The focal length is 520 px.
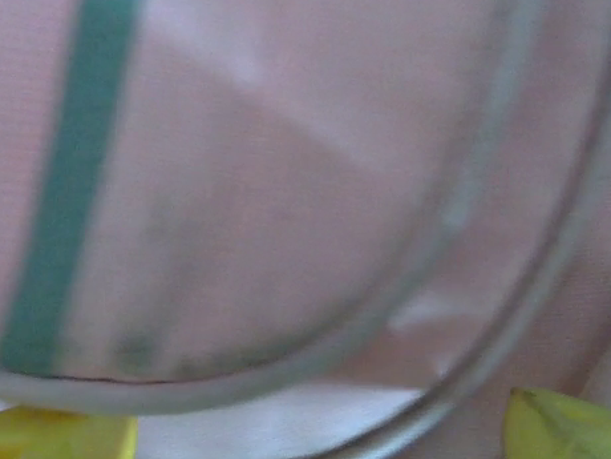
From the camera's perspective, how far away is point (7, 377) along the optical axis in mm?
81

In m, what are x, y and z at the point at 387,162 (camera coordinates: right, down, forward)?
(0.014, -0.012, 0.091)

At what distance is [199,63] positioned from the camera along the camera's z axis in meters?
0.082

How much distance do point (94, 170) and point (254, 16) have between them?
0.035m

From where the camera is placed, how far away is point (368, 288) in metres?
0.093

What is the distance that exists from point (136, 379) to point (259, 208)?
0.113 ft

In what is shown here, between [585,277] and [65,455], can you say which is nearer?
[65,455]

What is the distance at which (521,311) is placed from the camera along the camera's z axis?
0.102 meters

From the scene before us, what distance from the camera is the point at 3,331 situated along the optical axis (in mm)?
82

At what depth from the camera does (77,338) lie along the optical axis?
0.274 ft

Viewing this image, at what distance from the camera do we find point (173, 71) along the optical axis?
3.22 inches

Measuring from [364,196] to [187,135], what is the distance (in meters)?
0.031

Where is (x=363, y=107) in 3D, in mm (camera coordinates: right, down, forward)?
(10, -21, 89)

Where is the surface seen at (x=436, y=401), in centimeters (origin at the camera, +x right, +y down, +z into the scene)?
(2.6, 3.4, 10.4)

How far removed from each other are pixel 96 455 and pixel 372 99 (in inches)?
2.84

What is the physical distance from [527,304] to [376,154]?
0.143 ft

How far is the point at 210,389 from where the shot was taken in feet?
0.284

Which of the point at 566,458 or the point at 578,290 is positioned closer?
the point at 566,458

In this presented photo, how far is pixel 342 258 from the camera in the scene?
0.301 ft

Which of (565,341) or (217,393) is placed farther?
(565,341)
